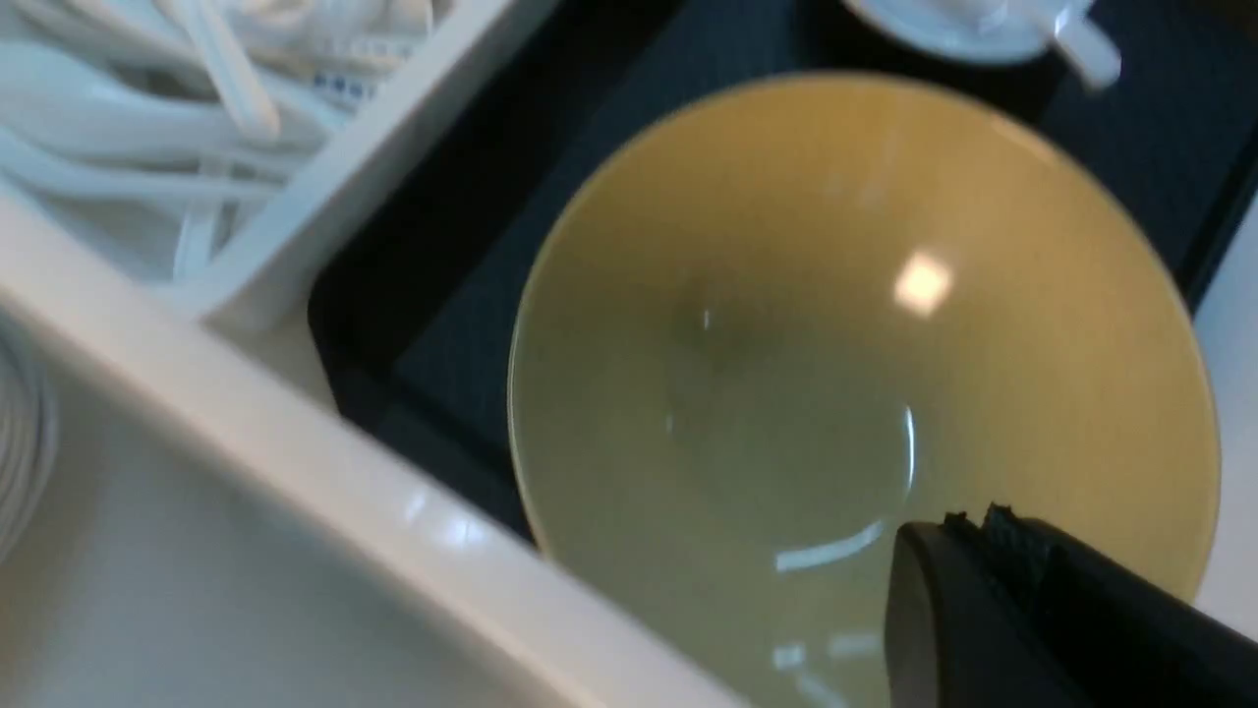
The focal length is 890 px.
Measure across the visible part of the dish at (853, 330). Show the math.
Actual span: about 21.8 cm
Edge pixels: (524, 496), (1165, 272)
Span in the image = sqrt((1165 - 524)^2 + (496 - 272)^2) = 679 px
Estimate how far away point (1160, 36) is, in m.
0.444
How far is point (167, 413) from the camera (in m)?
0.220
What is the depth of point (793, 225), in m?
0.350
